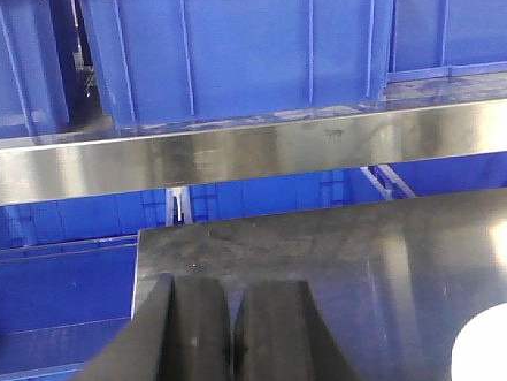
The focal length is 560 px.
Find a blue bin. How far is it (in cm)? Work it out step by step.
Pixel: (199, 38)
Edge pixels: (90, 43), (391, 14)
Apparent size = √((391 − 90)² + (43 − 14)²) = 302 px
Real size ≈ 32.5 cm
Distance = focal length × real size / apparent size = 560 × 32.5 / 302 = 60.3 cm
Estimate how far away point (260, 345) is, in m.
0.09
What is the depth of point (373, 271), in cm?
51.0
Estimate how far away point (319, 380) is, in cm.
8.4
